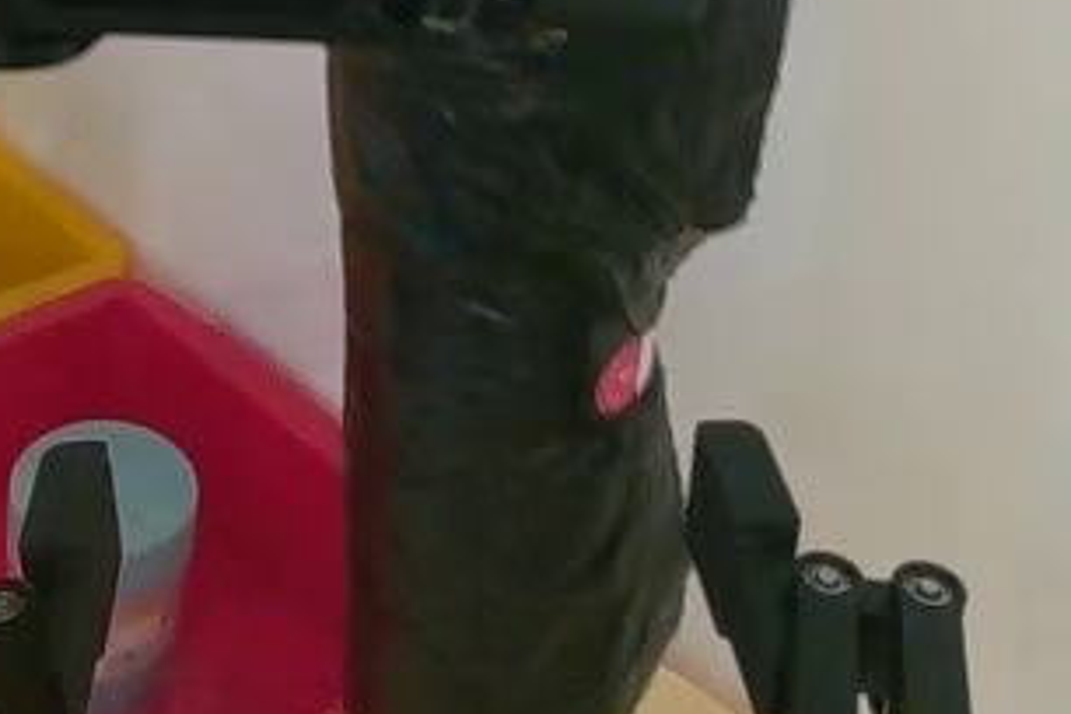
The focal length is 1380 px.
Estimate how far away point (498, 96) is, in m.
0.144
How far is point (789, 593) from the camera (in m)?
0.151
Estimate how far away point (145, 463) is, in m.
0.371
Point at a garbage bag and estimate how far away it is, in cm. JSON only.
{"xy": [533, 176], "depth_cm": 14.7}
